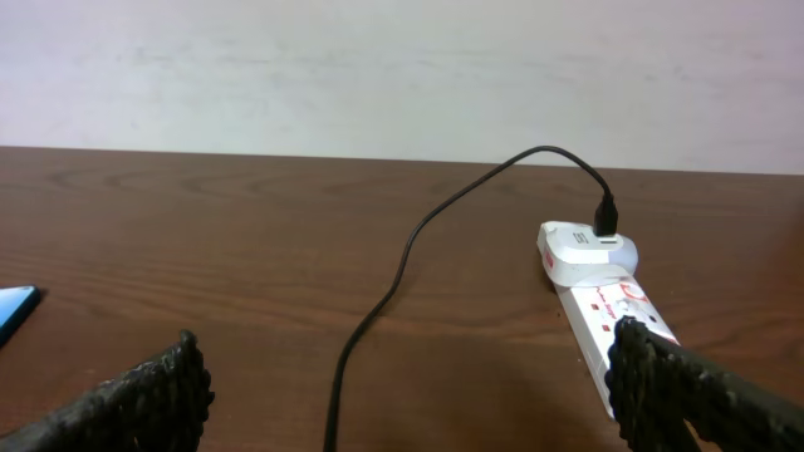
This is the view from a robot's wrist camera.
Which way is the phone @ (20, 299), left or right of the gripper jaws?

left

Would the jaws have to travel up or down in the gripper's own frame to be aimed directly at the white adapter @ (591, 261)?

down

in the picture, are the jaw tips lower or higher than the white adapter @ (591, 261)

lower

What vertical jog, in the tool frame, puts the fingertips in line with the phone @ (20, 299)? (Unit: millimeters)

down by 126

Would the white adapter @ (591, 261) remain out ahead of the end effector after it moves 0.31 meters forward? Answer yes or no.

no

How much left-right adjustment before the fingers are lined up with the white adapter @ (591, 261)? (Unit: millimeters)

right by 150

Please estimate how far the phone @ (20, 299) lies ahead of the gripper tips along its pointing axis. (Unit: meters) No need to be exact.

0.21

